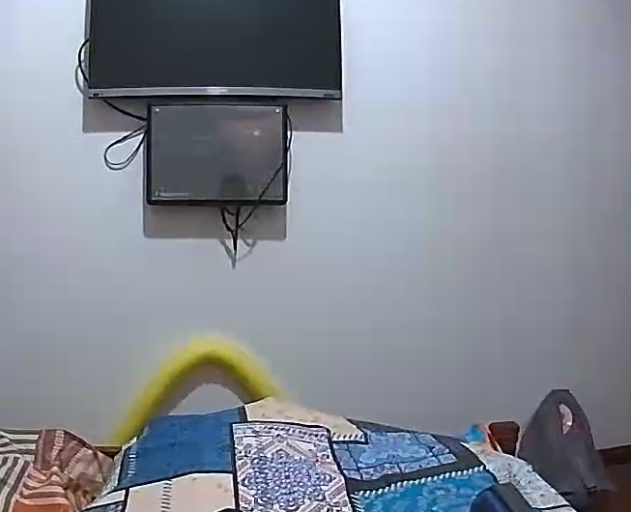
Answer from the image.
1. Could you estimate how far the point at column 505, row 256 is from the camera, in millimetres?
1933 millimetres.
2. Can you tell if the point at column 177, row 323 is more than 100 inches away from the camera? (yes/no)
No.
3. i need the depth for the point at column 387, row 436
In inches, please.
40.4 inches.
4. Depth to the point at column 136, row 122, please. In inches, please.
65.1 inches.
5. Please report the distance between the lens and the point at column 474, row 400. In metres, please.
1.962 metres.
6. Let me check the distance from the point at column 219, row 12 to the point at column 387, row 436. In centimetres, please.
124.8 centimetres.
